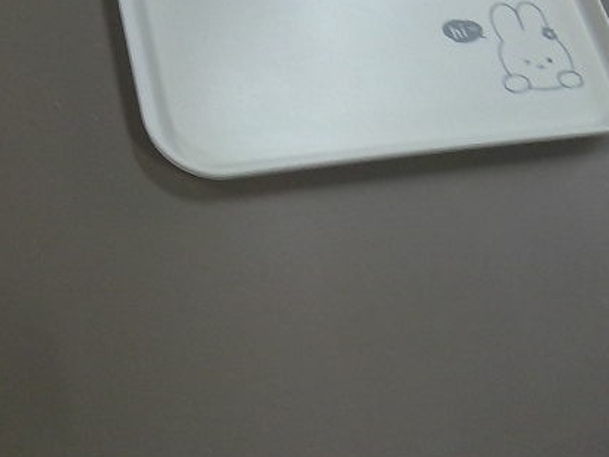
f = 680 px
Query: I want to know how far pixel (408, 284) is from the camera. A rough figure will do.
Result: 34 centimeters
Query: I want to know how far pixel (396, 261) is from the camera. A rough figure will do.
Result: 35 centimeters
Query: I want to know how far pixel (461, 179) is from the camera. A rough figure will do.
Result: 38 centimeters
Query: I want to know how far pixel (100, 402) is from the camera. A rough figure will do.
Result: 28 centimeters
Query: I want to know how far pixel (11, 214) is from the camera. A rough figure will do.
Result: 30 centimeters
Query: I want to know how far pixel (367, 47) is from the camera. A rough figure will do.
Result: 39 centimeters
